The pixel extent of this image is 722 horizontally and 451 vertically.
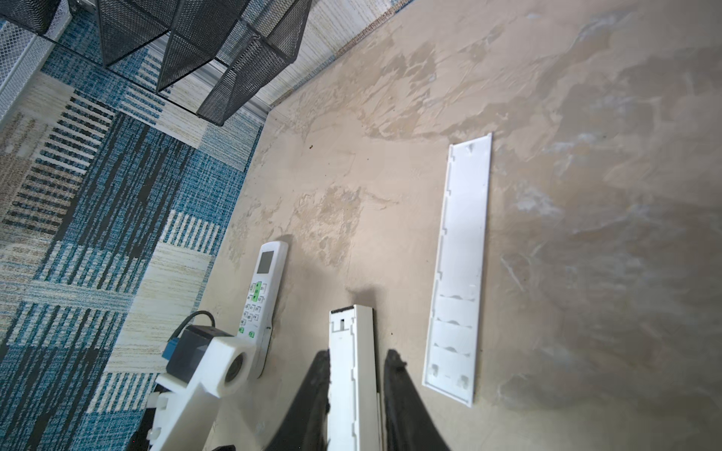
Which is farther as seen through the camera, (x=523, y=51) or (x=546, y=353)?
(x=523, y=51)

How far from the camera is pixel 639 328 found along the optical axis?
0.325 ft

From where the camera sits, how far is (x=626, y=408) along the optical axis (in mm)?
95

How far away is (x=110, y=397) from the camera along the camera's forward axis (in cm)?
50.5

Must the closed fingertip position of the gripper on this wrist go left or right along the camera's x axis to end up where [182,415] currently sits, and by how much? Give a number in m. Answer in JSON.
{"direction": "left", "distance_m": 0.109}

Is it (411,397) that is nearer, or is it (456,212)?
(411,397)

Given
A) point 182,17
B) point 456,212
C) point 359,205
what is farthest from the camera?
point 182,17

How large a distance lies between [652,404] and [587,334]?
25mm

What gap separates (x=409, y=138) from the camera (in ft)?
0.745

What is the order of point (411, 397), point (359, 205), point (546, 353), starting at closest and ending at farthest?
point (411, 397)
point (546, 353)
point (359, 205)

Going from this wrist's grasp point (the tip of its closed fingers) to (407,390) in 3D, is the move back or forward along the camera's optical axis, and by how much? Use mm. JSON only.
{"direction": "back", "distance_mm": 21}

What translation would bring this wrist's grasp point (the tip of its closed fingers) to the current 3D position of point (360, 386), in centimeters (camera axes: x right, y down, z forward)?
(0.3, 4.6, 6.5)

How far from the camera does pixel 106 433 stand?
1.650 feet

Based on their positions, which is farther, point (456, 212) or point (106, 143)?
point (106, 143)

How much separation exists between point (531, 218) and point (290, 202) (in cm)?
29.6

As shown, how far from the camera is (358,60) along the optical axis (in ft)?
1.154

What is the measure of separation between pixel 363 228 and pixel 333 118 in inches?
7.33

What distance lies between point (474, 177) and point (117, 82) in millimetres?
689

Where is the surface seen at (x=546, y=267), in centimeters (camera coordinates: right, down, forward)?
(9.4, 2.1, 12.6)

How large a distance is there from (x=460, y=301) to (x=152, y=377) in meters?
0.696

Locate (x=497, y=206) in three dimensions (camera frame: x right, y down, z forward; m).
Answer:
(0.084, -0.009, 0.152)

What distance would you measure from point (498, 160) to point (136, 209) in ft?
2.151

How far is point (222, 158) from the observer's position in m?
0.630

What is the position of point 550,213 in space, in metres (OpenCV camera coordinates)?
(0.101, -0.004, 0.132)

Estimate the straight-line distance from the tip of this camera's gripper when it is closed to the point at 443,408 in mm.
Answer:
80

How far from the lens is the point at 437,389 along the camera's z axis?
0.143m

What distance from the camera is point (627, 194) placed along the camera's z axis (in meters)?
0.114
